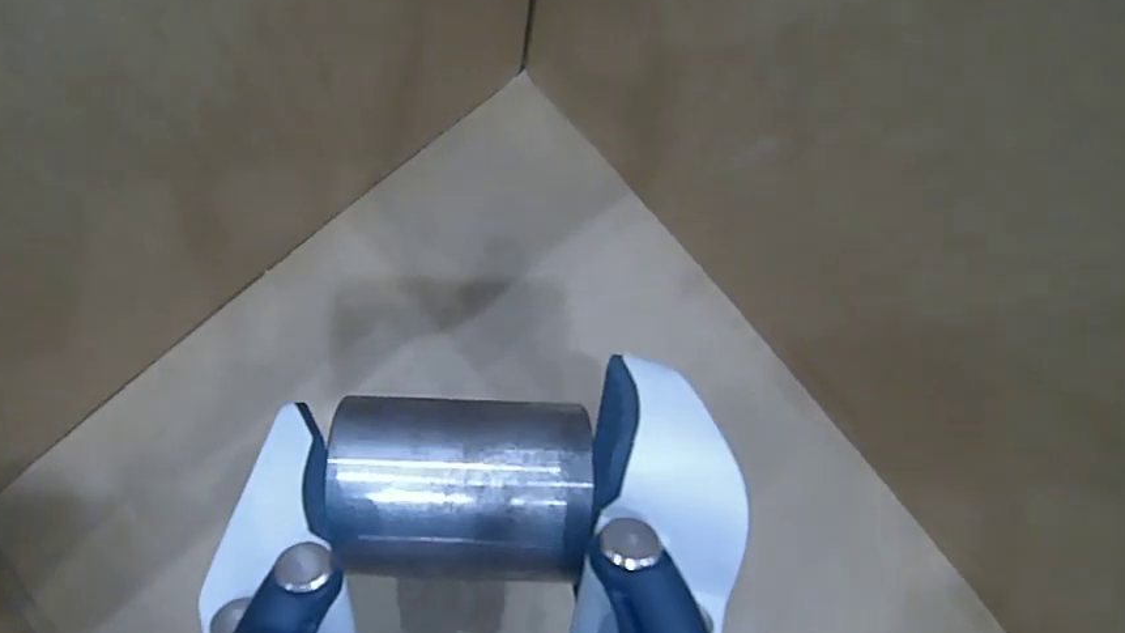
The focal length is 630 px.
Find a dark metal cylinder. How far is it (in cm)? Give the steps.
Position in the image: (456, 484)
Opposite edges: (446, 576), (452, 400)
Apparent size = sqrt((452 - 446)^2 + (576 - 400)^2) = 176 px
Physical size: about 3.2 cm
Distance = focal length * physical size / apparent size = 630 * 3.2 / 176 = 11.5 cm
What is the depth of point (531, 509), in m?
0.111
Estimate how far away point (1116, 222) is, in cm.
10.5
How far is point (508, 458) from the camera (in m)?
0.113
